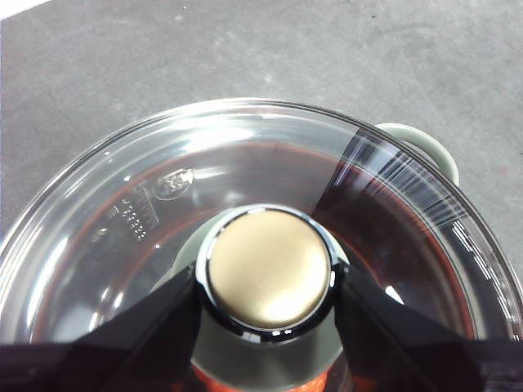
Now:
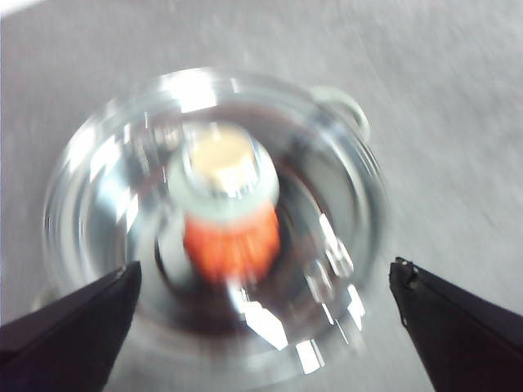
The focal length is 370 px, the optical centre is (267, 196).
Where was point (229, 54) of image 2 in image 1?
[247, 73]
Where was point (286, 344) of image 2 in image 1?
out of view
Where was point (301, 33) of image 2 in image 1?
[332, 48]
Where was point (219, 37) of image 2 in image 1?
[235, 54]
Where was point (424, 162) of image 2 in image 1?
[498, 209]
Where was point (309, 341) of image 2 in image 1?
out of view
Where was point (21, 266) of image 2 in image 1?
out of view
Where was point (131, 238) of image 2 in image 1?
hidden
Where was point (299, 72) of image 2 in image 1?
[333, 95]
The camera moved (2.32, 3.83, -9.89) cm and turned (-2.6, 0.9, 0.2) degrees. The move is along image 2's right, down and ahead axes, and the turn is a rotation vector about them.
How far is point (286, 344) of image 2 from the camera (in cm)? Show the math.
Match in image 1: out of view, so can't triangulate
Estimated depth ≈ 23.5 cm
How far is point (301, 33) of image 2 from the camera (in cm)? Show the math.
Match in image 1: (332, 48)
Lens distortion: small
Corrected for the turn = (332, 48) rotated by (2.6, -0.9, -0.2) degrees = (327, 28)
Parallax in x = 327 - 301 = 26 px
Pixels from centre = 327 - 267 = 60 px
Depth = (focal length × move right - pixels from centre × move ahead) / parallax = (370 × 2.32 - 60 × (-9.89)) / 26 = (858.4 - (-593.4)) / 26 = 1451.8 / 26 = 55.8 cm
